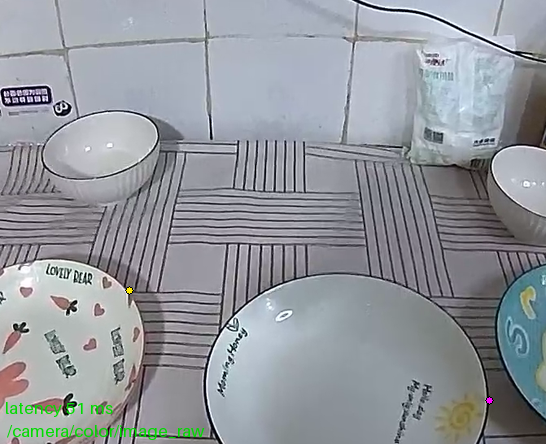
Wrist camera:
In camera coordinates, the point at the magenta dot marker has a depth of 17.0 inches.
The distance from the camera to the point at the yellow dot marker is 20.3 inches.
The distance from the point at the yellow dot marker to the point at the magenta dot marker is 12.3 inches.
